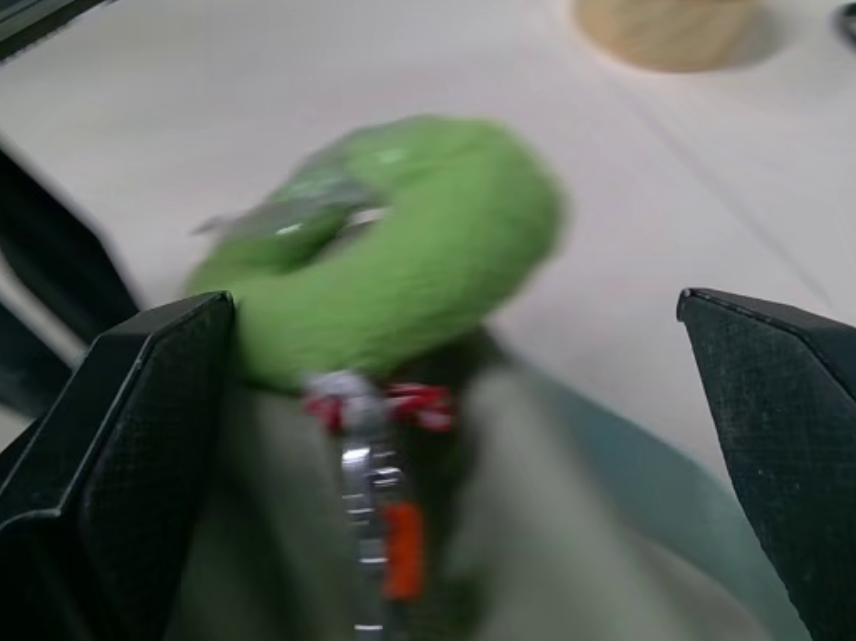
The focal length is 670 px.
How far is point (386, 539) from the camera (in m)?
0.085
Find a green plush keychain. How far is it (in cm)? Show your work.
Location: (465, 197)
Edges: (243, 347), (528, 148)
Size in pixels = sqrt((528 - 243)**2 + (347 - 148)**2) = 348 px
Real size ~ 5.3 cm
Depth = focal length * real size / size in pixels = 670 * 5.3 / 348 = 10.2 cm
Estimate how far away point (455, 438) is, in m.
0.101
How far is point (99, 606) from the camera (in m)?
0.061
